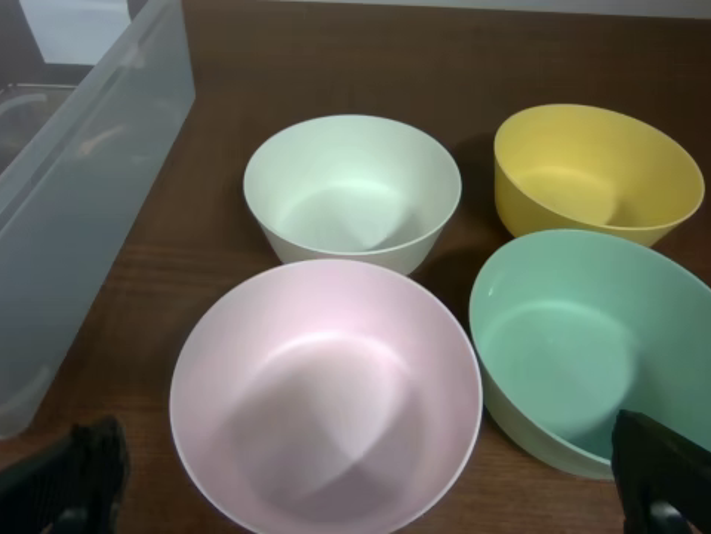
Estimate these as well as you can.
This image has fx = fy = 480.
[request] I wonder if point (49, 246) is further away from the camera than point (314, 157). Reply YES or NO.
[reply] NO
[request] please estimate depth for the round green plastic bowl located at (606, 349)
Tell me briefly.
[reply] Roughly 9.8 in.
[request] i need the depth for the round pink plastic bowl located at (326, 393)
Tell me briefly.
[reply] The camera is 9.0 in from the round pink plastic bowl located at (326, 393).
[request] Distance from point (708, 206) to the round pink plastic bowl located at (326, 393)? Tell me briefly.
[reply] I'd say 11.8 in.
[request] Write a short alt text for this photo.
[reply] Four empty pastel bowls sit on a dark brown surface beside a clear plastic container.
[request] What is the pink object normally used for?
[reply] Holding or serving food
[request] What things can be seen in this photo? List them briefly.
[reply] Four bowls, a clear plastic container, a brown tabletop, black gripper fingers
